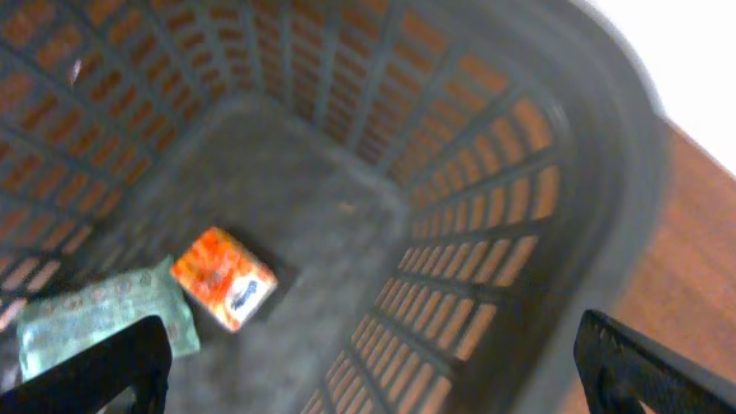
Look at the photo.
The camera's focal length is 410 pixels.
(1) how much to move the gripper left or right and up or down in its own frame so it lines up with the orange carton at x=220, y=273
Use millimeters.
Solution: The gripper should go 127 millimeters left and 136 millimeters down.
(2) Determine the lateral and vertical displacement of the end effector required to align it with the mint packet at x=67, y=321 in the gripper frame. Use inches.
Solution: The sideways and vertical offset from the gripper's axis to the mint packet at x=67, y=321 is 9.2 inches left and 6.1 inches down.
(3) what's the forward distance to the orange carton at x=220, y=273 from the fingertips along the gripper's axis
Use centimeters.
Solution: Around 20.1 centimeters to go.
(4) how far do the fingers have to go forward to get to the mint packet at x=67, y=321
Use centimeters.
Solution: Approx. 16.4 centimeters.
